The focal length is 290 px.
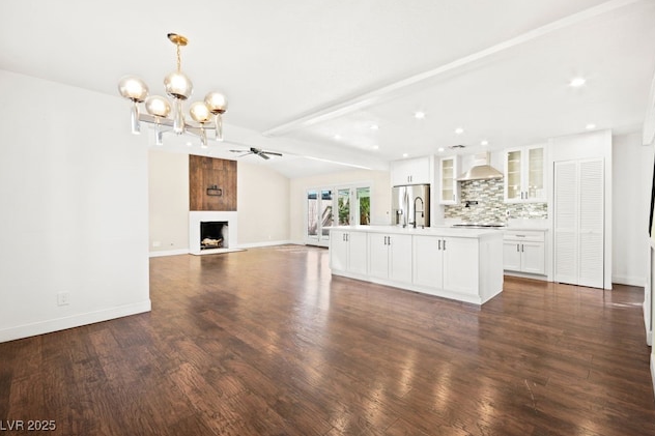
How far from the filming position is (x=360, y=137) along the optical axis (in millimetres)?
5312

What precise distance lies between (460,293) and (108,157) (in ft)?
15.2

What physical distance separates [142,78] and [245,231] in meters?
7.31

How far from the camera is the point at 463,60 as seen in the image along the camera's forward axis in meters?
2.50

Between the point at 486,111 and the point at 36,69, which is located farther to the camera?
the point at 486,111

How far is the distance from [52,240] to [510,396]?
427cm

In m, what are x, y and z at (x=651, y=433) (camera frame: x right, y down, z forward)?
(1.78, 1.18, 1.60)

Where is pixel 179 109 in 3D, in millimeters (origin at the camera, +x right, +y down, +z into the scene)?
(-1191, -879, 2357)

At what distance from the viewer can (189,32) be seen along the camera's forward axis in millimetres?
2185

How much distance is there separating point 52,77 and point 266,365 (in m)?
3.46

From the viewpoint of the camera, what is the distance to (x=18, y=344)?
8.90 ft

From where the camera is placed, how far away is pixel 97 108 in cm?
325

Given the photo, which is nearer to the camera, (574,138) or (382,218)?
(574,138)

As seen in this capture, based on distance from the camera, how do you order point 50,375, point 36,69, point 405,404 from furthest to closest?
point 36,69 → point 50,375 → point 405,404

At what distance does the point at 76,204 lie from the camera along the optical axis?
10.3ft

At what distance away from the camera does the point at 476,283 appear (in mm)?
3733

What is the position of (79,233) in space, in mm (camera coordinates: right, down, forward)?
(-2667, 167, 3148)

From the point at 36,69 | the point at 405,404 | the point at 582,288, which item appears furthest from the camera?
the point at 582,288

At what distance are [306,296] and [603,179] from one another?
16.6 feet

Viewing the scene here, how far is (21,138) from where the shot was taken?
2.84m

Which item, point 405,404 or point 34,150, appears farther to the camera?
point 34,150

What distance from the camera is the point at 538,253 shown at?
5.23 meters

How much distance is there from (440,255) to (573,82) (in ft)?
7.86
